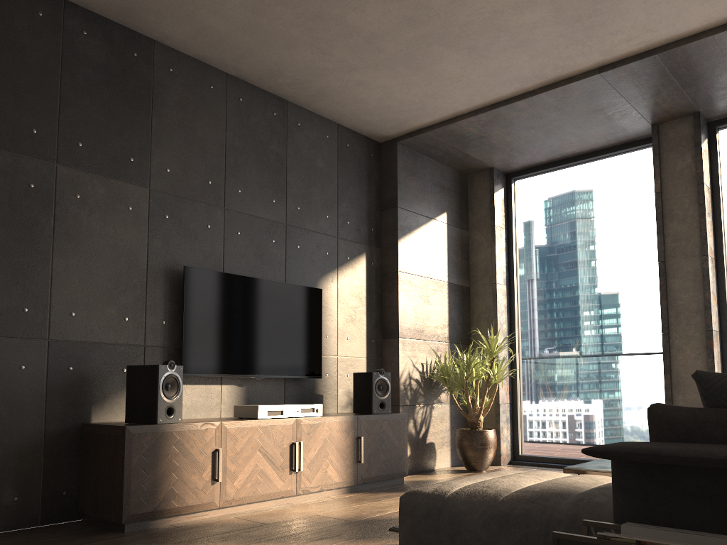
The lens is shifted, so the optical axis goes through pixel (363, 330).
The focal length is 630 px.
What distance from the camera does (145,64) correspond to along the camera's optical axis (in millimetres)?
4090

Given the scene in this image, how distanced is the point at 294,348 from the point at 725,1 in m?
3.58

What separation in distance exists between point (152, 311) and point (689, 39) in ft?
12.9

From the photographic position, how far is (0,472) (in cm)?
329

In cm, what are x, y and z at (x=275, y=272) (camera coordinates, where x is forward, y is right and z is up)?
(480, -68, 44)

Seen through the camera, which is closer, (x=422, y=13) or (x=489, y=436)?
(x=422, y=13)

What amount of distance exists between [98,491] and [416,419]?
9.78 feet

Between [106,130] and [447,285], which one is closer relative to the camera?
[106,130]

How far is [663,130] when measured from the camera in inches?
211

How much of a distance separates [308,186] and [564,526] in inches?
148

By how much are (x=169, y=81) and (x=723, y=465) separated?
400 cm

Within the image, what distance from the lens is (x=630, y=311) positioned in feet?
18.7

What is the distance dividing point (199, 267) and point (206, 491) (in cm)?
154

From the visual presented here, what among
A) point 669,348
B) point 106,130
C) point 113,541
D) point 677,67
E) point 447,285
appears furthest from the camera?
point 447,285

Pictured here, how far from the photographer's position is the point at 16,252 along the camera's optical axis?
342cm

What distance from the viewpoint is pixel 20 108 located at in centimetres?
349

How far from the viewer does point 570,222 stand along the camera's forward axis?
20.1ft

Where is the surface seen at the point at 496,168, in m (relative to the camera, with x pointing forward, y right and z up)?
(6.45, 1.37, 1.66)

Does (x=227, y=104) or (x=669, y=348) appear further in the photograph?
(x=669, y=348)

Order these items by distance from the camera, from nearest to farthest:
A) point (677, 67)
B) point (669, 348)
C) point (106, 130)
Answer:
point (106, 130) < point (677, 67) < point (669, 348)

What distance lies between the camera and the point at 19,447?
133 inches

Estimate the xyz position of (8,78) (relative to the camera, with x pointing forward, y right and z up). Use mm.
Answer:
(3452, -1957, 1386)

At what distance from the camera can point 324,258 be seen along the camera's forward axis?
5.22m
